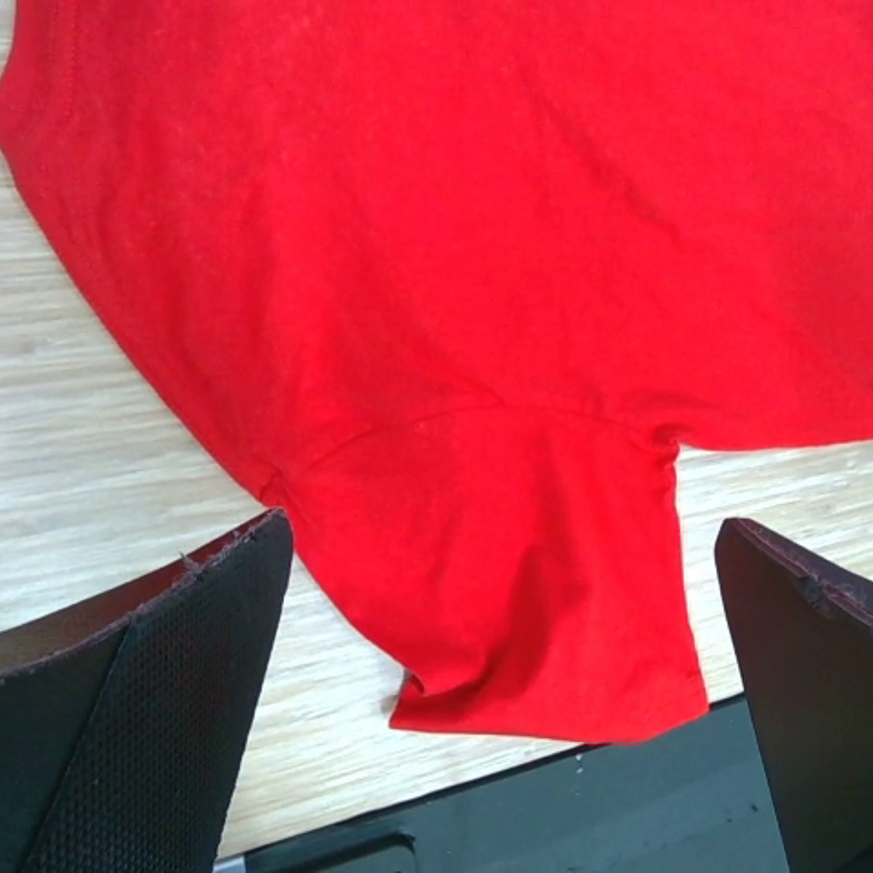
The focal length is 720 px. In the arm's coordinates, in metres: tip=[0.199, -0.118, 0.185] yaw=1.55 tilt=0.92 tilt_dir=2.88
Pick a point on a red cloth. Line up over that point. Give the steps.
Red cloth: pixel (444, 259)
Where the gripper would land: (394, 485)
Error right in the picture ≈ 0.022 m
Error up in the picture ≈ 0.099 m
Picture right, in the arm's axes = (cos(yaw), sin(yaw)) = (cos(1.55), sin(1.55)) = (0.021, 1.000)
Picture up, in the arm's axes = (-sin(yaw), cos(yaw)) = (-1.000, 0.021)
Move = error right × picture right + error up × picture up = 0.022 × (0.021, 1.000) + 0.099 × (-1.000, 0.021) = (-0.099, 0.024) m
New position = tip + move = (0.199, -0.118) + (-0.099, 0.024) = (0.100, -0.094) m
Distance to move = √((-0.099)² + 0.024²) = 0.102 m
Lined up already (within 0.02 m)? 0.102 ≥ 0.02, so no
